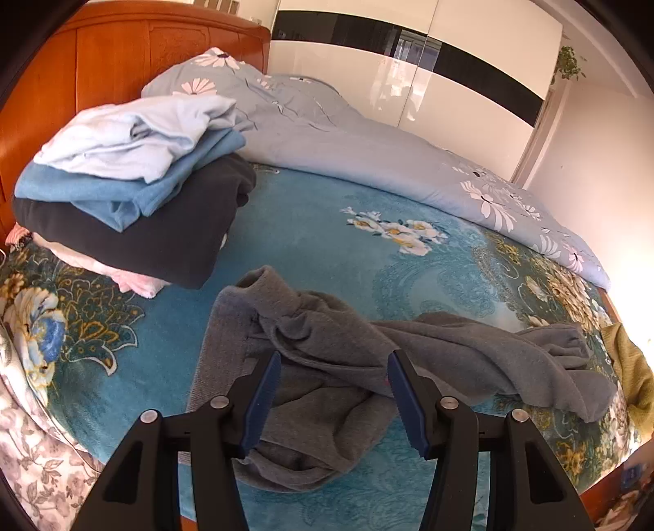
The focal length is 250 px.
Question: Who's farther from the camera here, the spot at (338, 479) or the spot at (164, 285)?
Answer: the spot at (164, 285)

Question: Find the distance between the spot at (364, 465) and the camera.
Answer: around 18.1 centimetres

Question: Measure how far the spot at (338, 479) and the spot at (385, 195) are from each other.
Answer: around 59.2 centimetres

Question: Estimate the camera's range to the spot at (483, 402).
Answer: around 23.4 centimetres

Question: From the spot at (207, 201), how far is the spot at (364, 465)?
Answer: around 28.6 centimetres

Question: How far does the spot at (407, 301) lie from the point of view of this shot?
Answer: around 34.4 centimetres

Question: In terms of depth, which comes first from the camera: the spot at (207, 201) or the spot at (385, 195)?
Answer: the spot at (207, 201)

